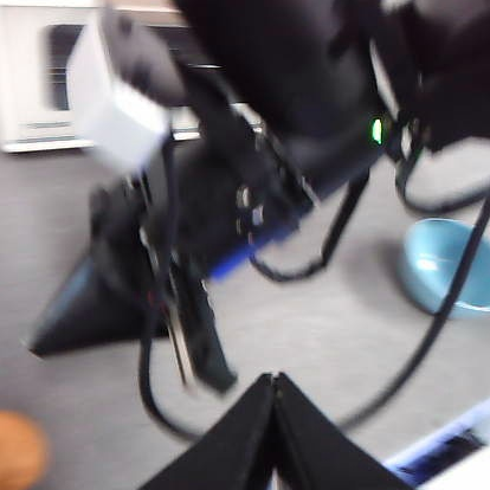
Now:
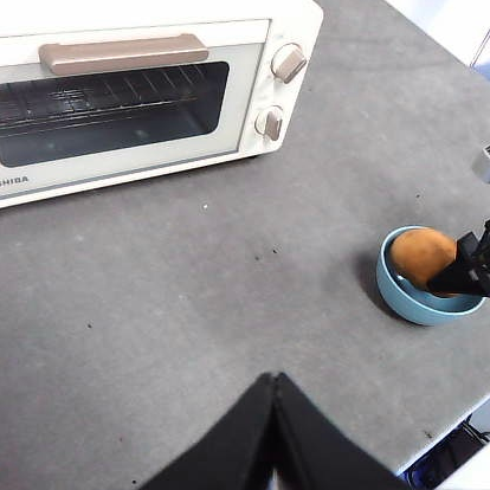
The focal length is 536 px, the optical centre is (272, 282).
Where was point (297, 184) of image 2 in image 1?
hidden
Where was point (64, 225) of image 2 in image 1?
[100, 175]
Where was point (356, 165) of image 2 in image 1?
hidden
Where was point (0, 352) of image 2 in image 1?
[26, 287]
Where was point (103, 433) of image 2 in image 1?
[116, 377]
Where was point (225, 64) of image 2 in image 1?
hidden
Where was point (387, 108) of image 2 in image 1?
hidden
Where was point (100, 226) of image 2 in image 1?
hidden
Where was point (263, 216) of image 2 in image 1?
hidden
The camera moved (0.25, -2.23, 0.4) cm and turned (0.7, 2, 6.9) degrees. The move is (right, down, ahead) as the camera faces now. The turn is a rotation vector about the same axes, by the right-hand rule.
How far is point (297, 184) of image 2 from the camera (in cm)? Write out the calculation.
In image 1: hidden, so can't triangulate
Depth ≈ 67.4 cm
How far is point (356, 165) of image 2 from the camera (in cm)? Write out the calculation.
In image 1: hidden, so can't triangulate
Depth ≈ 72.7 cm
